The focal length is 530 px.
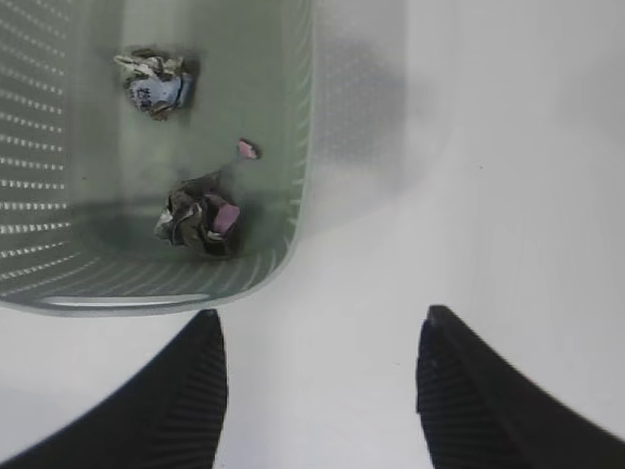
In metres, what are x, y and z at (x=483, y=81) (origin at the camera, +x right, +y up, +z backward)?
(0.097, 0.087, -0.299)

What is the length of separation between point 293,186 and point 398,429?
0.144 m

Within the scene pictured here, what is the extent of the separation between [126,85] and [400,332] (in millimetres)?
204

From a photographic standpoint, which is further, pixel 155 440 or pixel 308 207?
pixel 308 207

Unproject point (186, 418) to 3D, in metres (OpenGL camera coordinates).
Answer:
(-0.021, -0.030, -0.090)

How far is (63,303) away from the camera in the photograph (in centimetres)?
21.4

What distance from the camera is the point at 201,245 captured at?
280mm

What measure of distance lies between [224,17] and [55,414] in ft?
0.794

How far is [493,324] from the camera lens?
29.6cm

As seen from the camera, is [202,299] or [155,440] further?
[202,299]

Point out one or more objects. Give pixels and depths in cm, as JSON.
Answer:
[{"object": "green basket", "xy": [290, 113], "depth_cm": 29.9}]

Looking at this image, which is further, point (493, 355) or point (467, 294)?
point (467, 294)

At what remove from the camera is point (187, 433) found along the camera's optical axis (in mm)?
91

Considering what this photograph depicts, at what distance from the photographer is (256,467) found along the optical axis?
300 mm

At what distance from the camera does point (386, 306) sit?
29.8cm

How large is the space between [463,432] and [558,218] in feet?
0.778

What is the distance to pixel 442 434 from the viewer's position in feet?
0.338

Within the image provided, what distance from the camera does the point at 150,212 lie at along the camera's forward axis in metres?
0.303
